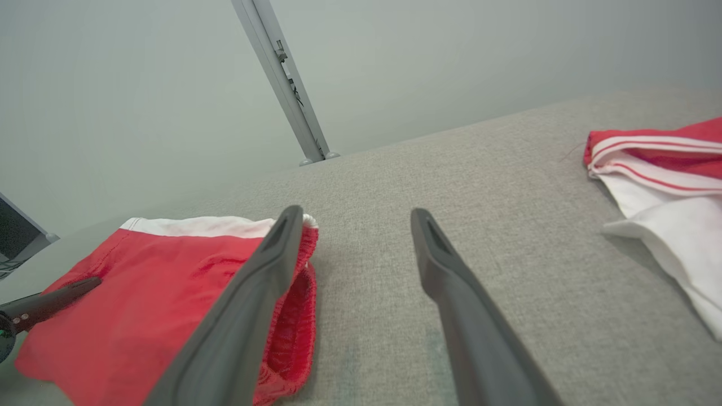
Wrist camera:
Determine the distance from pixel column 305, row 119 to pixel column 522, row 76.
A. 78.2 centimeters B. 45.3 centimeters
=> B.
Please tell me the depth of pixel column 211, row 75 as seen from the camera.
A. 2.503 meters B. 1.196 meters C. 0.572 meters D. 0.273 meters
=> C.
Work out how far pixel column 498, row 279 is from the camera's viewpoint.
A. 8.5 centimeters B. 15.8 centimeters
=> B.
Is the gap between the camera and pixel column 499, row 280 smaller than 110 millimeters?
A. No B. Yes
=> A.
